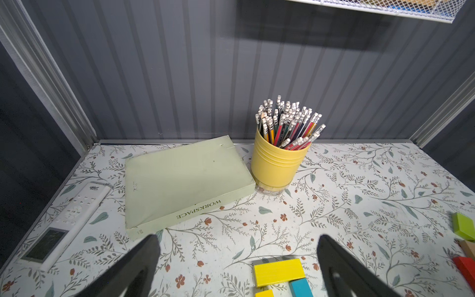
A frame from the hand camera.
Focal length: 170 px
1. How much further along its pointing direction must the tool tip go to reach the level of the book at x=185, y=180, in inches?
~9.7in.
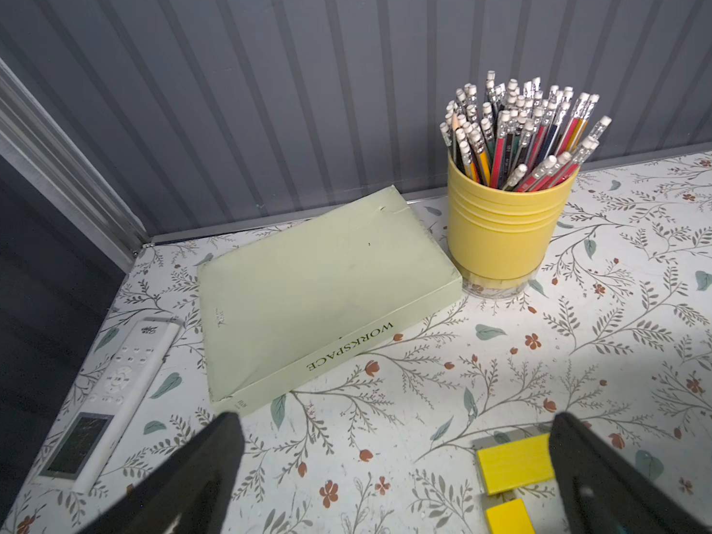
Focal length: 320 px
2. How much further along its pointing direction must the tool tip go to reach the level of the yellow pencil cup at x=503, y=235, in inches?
~8.1in.
